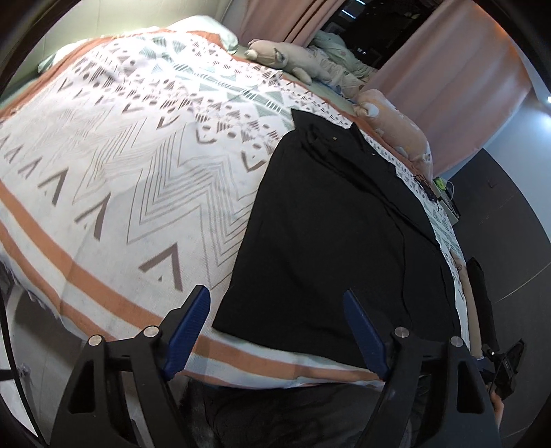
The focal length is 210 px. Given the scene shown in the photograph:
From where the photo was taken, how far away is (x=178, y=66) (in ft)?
1.351

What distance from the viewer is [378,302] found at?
0.238 meters

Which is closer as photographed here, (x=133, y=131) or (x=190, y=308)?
(x=190, y=308)

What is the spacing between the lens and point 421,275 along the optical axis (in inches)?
13.00

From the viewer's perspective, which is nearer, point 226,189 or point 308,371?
point 308,371

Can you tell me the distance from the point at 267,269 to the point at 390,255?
228mm

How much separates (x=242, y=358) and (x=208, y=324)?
0.037 meters

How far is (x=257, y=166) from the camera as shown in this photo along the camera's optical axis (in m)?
0.286

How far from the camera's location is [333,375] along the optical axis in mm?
168

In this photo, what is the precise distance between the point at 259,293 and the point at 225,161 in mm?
178

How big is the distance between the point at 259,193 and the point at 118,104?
29.3cm

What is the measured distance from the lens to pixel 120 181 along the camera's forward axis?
16.4cm

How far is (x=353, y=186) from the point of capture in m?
0.400

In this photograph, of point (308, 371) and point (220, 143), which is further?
point (220, 143)

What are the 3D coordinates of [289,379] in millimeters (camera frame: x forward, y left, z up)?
(151, -14, -125)

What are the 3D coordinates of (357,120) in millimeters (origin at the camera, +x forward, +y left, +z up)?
(877, -414, 555)

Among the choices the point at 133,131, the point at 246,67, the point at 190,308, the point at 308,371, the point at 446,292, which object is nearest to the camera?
the point at 190,308

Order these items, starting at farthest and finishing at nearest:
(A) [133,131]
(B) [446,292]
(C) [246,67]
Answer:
(C) [246,67], (B) [446,292], (A) [133,131]

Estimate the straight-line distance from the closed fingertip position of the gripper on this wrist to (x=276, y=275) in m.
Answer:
0.056

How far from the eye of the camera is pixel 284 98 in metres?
0.557

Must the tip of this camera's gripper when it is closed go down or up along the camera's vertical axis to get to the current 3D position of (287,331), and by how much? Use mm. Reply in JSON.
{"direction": "down", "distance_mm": 48}

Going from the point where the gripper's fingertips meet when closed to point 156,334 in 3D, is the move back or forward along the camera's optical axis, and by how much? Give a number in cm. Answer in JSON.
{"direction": "back", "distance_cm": 6.5}

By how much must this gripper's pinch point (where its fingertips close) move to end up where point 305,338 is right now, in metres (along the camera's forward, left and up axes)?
(0.039, -0.029, -0.057)

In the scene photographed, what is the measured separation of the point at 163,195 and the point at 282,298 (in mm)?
148

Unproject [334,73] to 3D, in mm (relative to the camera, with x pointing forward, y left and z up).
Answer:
(1195, -454, 1189)

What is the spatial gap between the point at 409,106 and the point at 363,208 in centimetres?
151.9

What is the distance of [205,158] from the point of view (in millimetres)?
243
